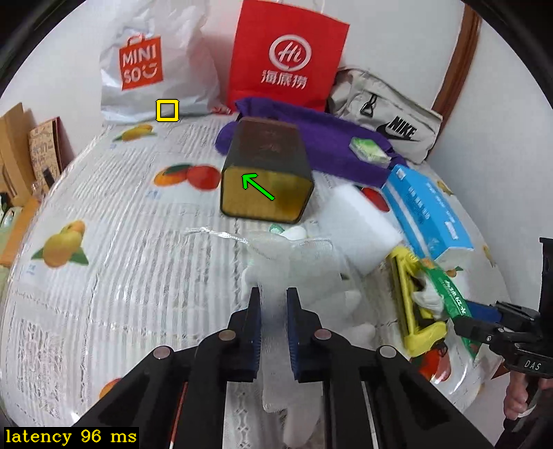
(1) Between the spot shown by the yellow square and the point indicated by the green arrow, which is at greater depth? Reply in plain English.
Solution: Between the spot shown by the yellow square and the point indicated by the green arrow, the one lying at greater depth is the spot shown by the yellow square.
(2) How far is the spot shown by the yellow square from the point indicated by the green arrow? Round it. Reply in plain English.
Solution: The distance separating the spot shown by the yellow square and the point indicated by the green arrow is roughly 29 cm.
